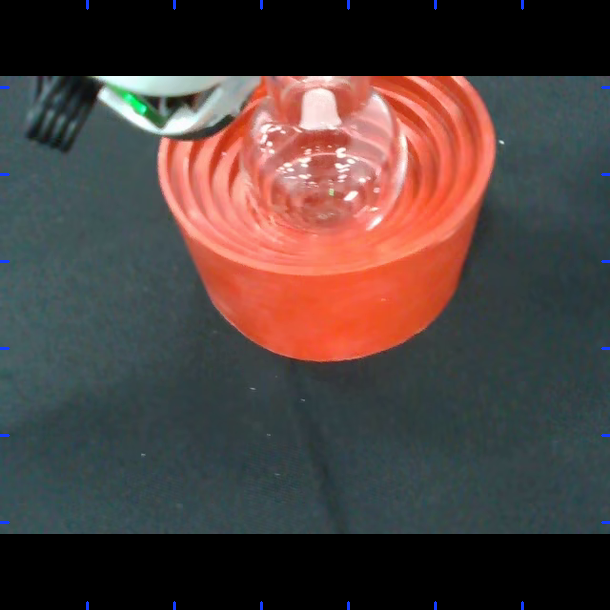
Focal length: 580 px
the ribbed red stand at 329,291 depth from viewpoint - 15.0 centimetres
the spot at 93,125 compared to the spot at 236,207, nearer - the spot at 236,207
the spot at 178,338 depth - 19.4 centimetres
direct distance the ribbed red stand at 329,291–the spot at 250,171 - 4.5 centimetres
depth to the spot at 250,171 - 16.8 centimetres
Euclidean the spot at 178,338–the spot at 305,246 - 5.9 centimetres
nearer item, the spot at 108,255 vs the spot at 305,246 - the spot at 305,246
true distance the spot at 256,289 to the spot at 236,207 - 3.1 centimetres
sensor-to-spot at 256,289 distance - 15.5 centimetres
